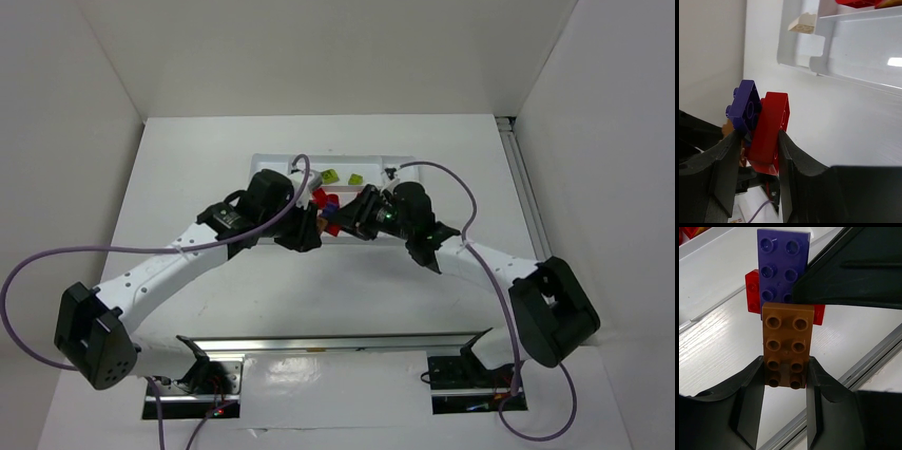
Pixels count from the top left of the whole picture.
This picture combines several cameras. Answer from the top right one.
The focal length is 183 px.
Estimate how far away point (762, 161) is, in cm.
12.7
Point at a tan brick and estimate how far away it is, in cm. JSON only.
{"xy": [803, 23], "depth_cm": 29.5}
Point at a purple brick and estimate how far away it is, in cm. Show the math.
Position in the image: (746, 104)
Edge pixels: (737, 130), (753, 80)
Apparent size = √((753 - 737)² + (130 - 80)²) = 52 px
Real size ≈ 3.7 cm
Depth = focal length · real size / apparent size = 183 · 3.7 / 52 = 13.0 cm
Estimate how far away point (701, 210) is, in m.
0.07
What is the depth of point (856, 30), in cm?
24.7
